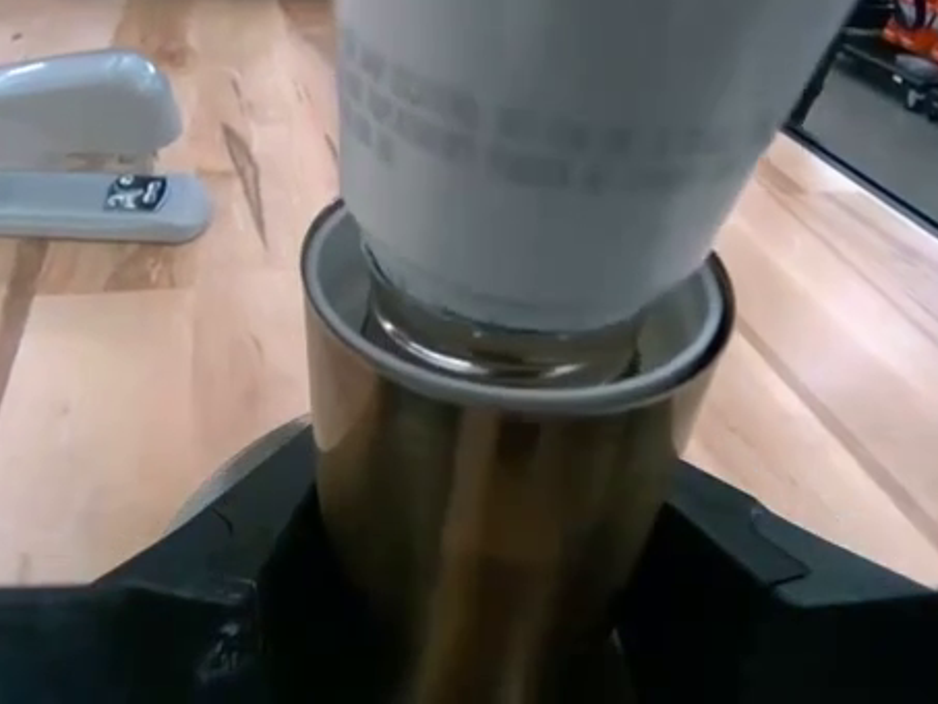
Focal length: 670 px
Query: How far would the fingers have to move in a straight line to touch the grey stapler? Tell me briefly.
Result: The gap from the gripper tips to the grey stapler is around 170 mm.
